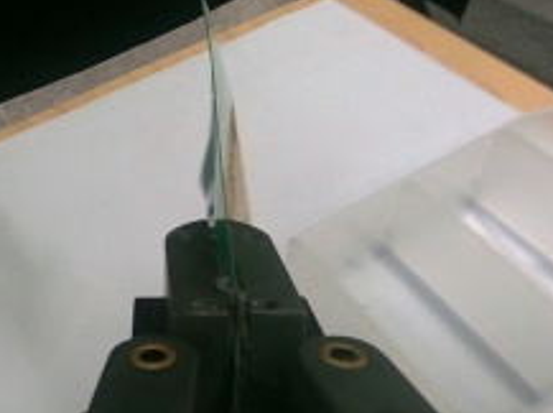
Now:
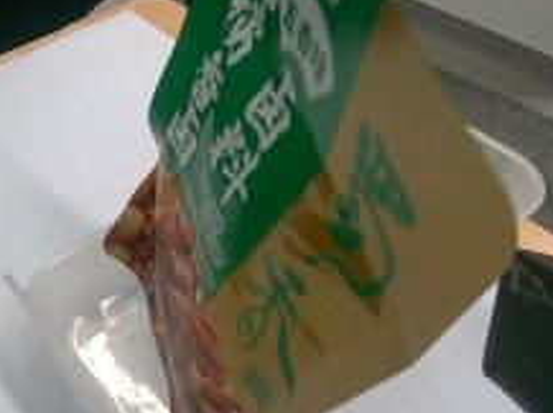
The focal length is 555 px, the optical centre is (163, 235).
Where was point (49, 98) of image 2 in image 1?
[261, 81]
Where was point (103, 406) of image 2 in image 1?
hidden
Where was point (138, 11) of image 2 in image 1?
out of view
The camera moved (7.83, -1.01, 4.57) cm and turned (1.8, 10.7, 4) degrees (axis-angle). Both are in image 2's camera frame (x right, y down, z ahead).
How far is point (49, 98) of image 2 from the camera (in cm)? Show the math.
In image 1: (261, 81)
Lens distortion: small
With the camera's turn undone = (261, 81) rotated by (-1.8, -10.7, -4) degrees = (146, 99)
Disparity in x = 146 - 49 = 97 px
Pixels from centre = 146 - 163 = -17 px
Depth = (focal length * move right - pixels from centre * move ahead) / disparity = (555 * 7.83 - (-17) * 4.57) / 97 = (4345.65 - (-77.69)) / 97 = 4423.34 / 97 = 45.6 cm
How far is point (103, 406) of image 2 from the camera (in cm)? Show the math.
In image 1: hidden, so can't triangulate
Depth by eye ≈ 29.2 cm
